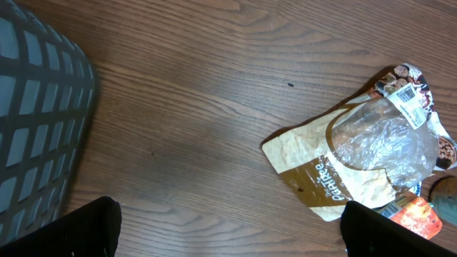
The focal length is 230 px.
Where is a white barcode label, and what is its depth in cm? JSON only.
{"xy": [405, 99], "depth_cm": 28.1}
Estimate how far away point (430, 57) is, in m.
0.33
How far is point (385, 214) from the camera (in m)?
0.29
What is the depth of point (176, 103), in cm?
30.3
